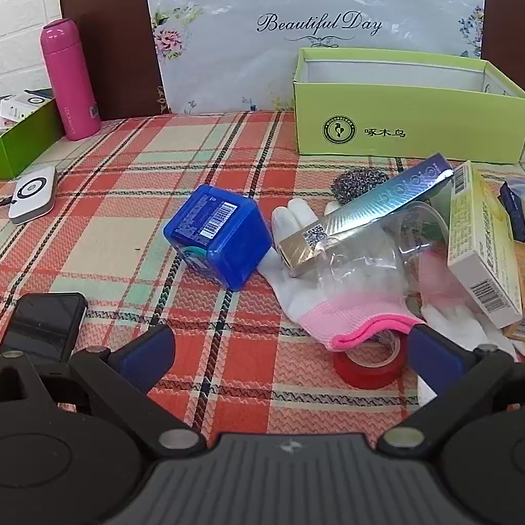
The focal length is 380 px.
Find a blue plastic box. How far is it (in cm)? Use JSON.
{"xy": [219, 233], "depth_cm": 25.7}
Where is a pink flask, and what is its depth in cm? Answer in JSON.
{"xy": [60, 41], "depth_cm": 43.4}
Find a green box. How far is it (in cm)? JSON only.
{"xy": [360, 101], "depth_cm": 38.2}
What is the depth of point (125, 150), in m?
0.473
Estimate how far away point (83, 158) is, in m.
0.467
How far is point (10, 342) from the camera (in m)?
0.236
